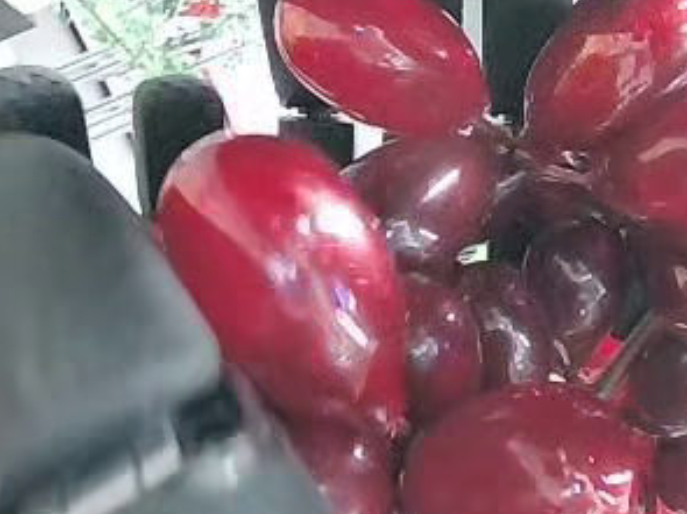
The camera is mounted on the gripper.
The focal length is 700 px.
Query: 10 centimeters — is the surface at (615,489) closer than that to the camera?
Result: yes
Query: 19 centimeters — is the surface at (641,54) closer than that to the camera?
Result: yes
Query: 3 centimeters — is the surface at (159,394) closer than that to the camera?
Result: no
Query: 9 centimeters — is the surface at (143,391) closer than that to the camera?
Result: yes
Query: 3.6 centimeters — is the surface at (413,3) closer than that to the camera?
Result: no
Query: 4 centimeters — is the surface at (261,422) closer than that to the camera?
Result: no
